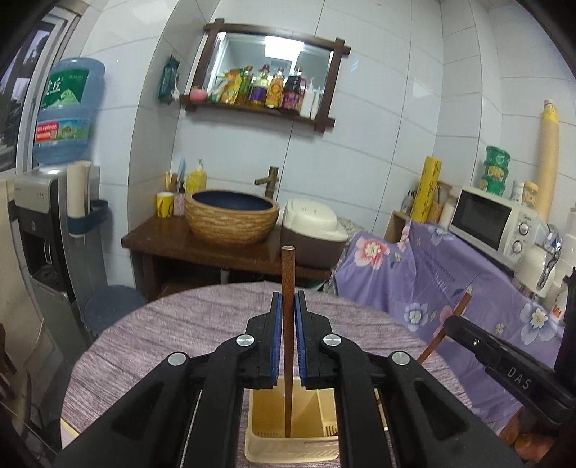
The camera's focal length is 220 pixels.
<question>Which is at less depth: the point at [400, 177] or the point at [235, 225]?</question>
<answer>the point at [235, 225]</answer>
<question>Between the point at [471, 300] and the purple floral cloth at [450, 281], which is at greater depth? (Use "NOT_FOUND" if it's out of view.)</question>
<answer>the purple floral cloth at [450, 281]</answer>
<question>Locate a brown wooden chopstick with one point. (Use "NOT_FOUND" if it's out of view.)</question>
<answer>[287, 288]</answer>
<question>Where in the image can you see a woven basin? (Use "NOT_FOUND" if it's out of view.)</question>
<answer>[232, 216]</answer>
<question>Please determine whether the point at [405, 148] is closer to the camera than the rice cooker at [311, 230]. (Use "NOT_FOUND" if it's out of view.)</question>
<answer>no</answer>
